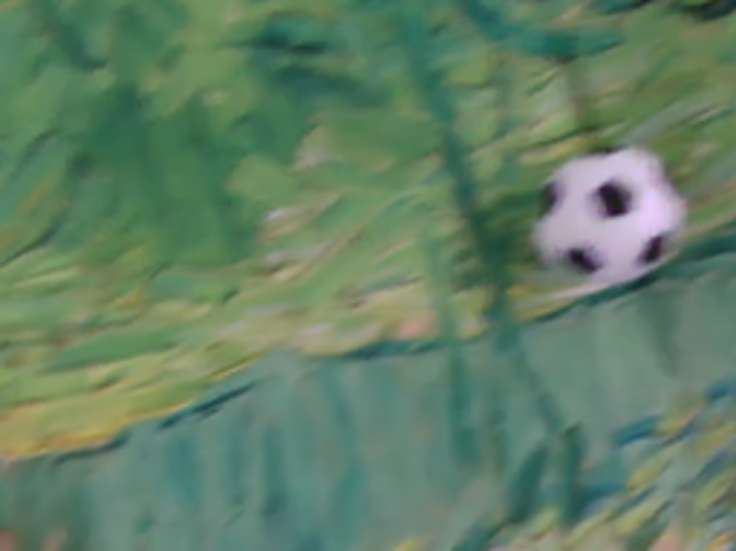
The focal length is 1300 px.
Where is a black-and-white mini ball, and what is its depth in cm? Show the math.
Pixel: (610, 220)
Edge pixels: (536, 242), (678, 195)
Size in pixels = sqrt((678 - 536)^2 + (242 - 195)^2) = 150 px
True size: about 3.7 cm
Depth = focal length * true size / size in pixels = 1300 * 3.7 / 150 = 32.1 cm
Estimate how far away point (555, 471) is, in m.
0.362
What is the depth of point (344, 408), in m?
0.358
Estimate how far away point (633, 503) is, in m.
0.364
